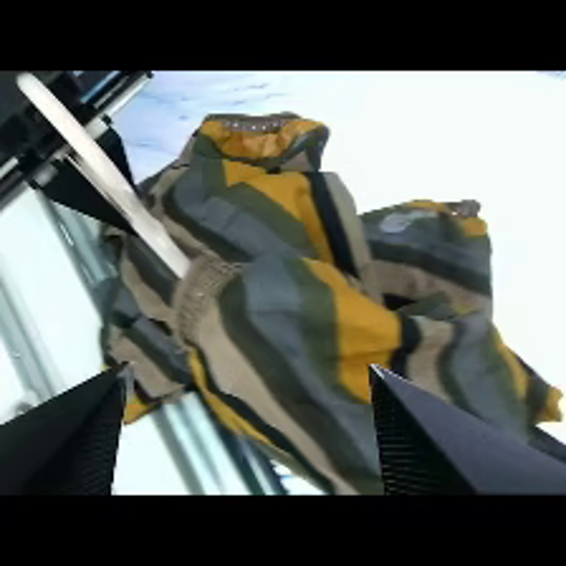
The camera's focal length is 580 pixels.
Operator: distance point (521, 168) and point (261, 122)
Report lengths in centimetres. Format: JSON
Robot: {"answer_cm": 20.9}
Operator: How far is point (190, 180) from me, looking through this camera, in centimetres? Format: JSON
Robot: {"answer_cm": 43.9}
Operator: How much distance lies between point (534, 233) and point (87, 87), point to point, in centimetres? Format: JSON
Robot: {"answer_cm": 31.4}
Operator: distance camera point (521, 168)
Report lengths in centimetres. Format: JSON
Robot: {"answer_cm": 41.8}
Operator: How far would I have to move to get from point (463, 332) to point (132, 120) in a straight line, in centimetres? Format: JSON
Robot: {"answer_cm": 37.8}
